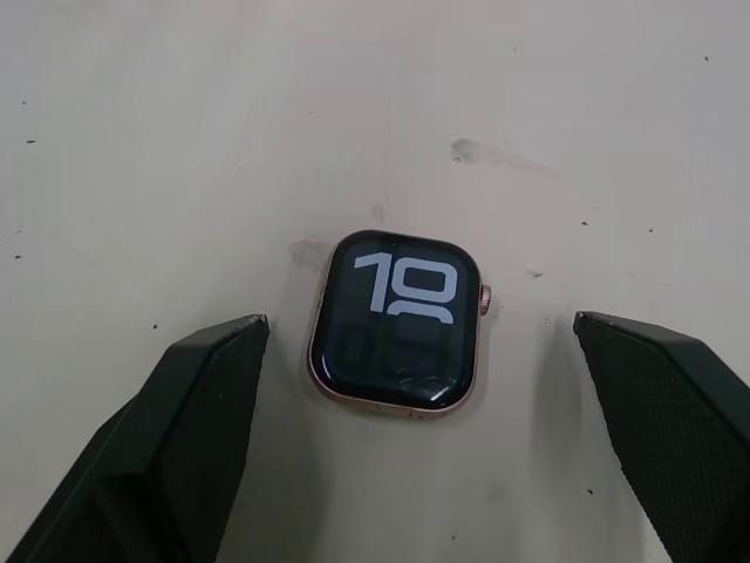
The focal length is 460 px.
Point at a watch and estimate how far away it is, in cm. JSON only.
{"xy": [404, 299], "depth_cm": 9.7}
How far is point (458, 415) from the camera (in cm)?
9.8
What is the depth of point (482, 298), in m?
0.105
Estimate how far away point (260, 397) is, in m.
0.097
